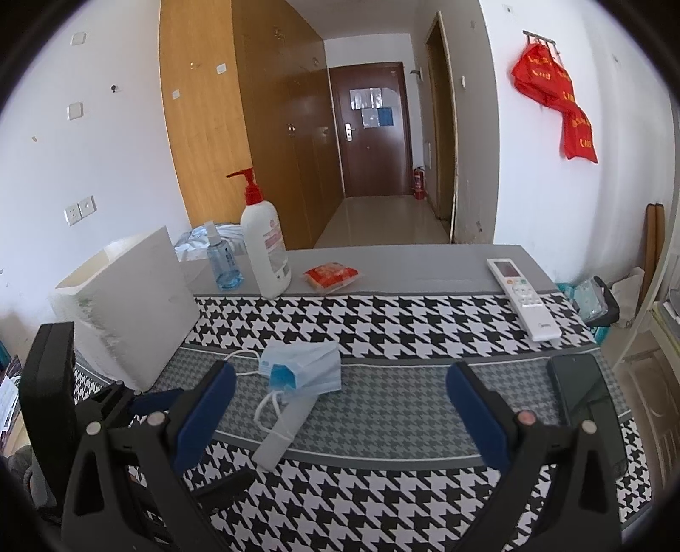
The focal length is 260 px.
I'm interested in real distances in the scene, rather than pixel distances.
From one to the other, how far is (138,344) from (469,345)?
1.312 feet

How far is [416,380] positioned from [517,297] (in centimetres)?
19.0

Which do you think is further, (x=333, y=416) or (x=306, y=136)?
(x=306, y=136)

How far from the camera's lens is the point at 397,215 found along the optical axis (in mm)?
2887

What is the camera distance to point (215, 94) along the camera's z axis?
1024 millimetres

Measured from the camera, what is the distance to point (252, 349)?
0.310m

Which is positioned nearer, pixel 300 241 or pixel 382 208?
pixel 300 241

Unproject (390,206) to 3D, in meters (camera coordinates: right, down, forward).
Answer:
(0.642, -1.051, 3.172)

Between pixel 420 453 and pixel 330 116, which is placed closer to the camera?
pixel 420 453

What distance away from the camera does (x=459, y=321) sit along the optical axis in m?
0.305

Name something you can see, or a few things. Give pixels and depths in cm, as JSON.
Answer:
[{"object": "grey strip", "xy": [283, 429], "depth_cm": 20.5}]

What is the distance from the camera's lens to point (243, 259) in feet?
1.782

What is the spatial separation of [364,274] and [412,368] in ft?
0.660

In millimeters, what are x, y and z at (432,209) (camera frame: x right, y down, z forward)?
(1130, -980, 2960)

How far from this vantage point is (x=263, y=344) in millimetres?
316

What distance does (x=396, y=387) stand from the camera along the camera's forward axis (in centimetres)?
24.1

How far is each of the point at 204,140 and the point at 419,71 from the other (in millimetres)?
2769

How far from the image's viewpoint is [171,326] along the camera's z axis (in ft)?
1.016
